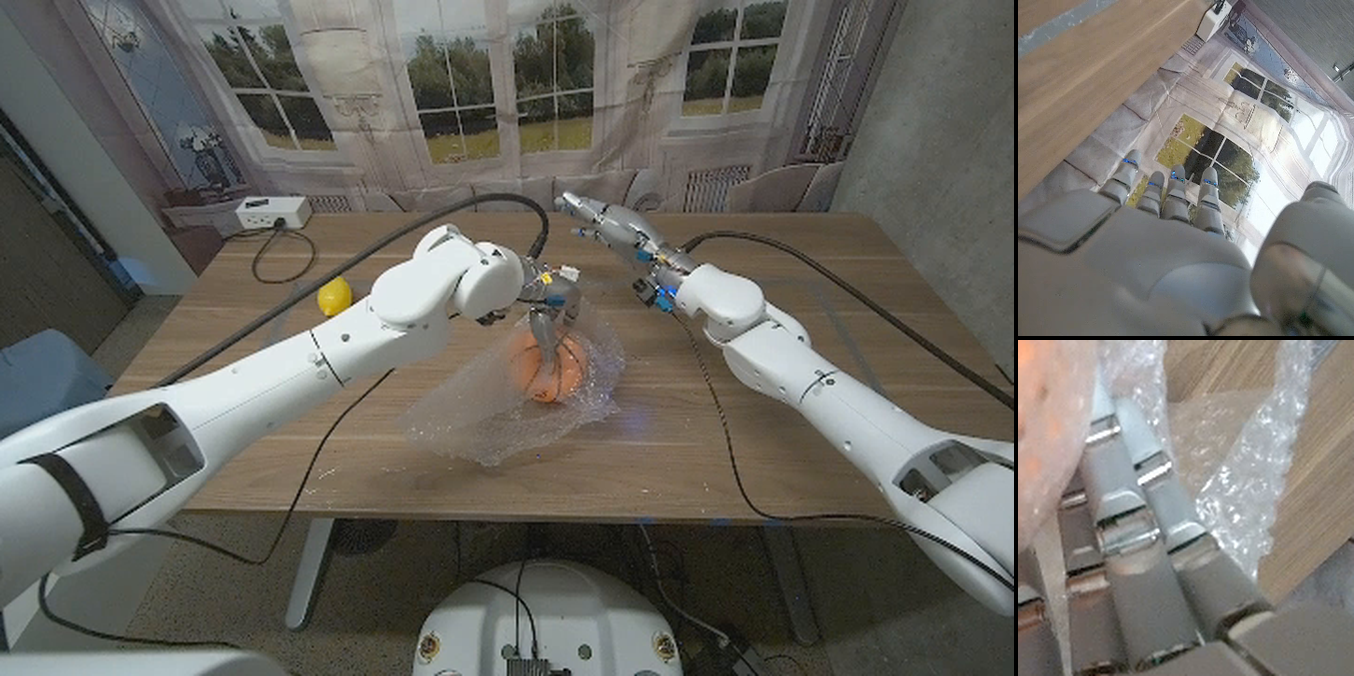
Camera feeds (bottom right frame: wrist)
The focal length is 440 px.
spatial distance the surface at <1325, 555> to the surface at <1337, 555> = 21 mm.
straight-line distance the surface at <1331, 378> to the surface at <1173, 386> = 117 mm.
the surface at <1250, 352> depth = 268 mm.
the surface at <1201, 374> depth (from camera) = 256 mm.
